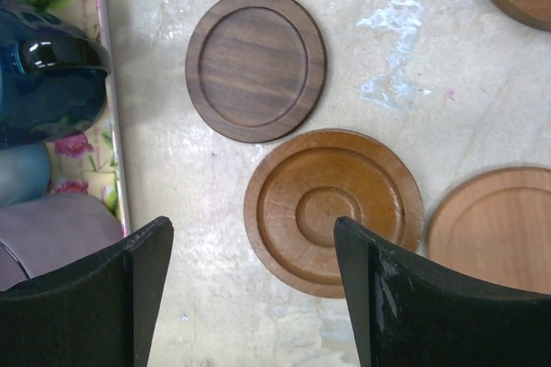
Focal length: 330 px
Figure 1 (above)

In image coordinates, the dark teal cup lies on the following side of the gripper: left.
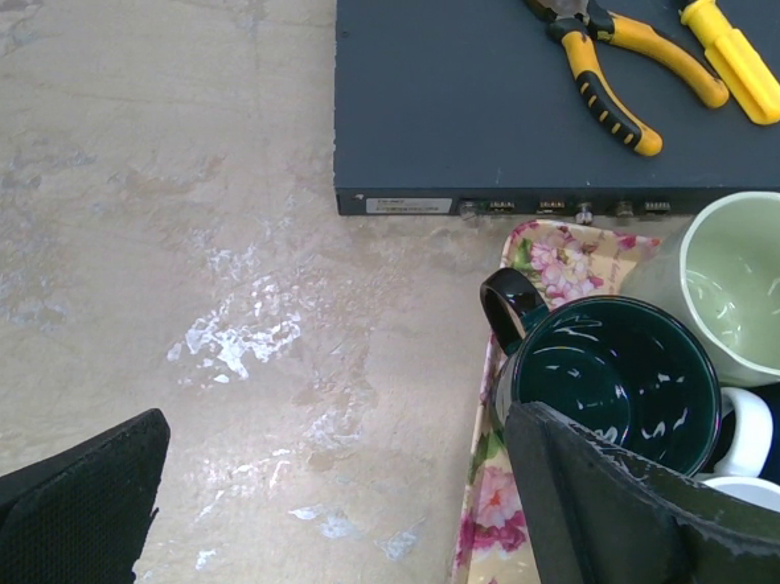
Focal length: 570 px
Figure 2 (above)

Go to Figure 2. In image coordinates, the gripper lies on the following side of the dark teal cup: left.
